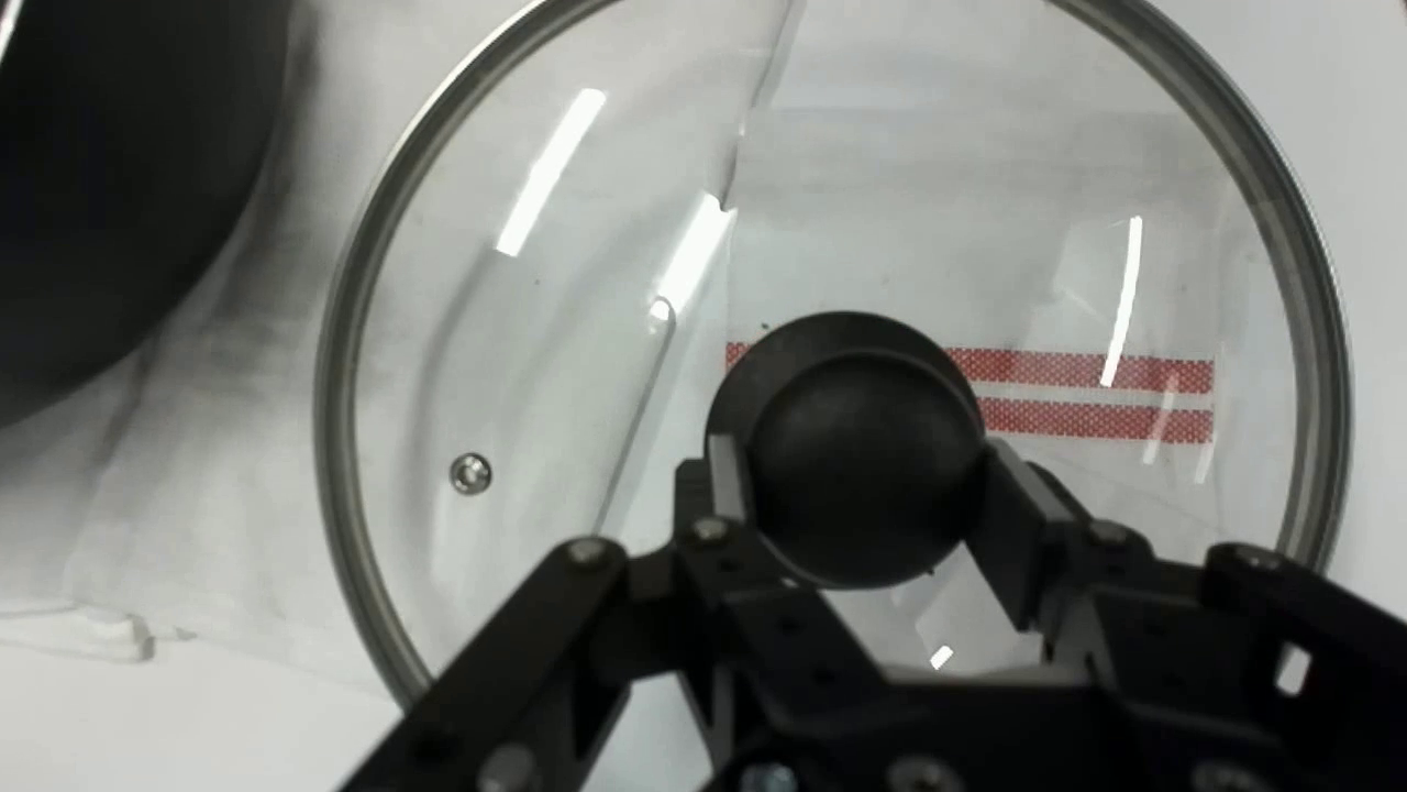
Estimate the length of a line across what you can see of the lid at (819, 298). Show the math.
Actual size ~ 23.8 cm
Edge pixels: (319, 374), (1313, 225)
Size in pixels = sqrt((1313 - 319)**2 + (374 - 225)**2) = 1005 px
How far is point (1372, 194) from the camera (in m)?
0.244
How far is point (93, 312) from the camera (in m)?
0.199
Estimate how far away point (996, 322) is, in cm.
24.7
